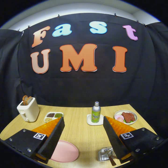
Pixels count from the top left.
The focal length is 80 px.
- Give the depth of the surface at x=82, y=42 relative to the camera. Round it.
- I'd say 61 cm.
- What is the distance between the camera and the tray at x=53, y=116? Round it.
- About 52 cm from the camera.
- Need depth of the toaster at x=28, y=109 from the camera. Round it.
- Roughly 40 cm from the viewpoint.
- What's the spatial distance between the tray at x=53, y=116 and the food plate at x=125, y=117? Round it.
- The distance is about 56 cm.
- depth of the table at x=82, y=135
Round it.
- About 36 cm from the camera.
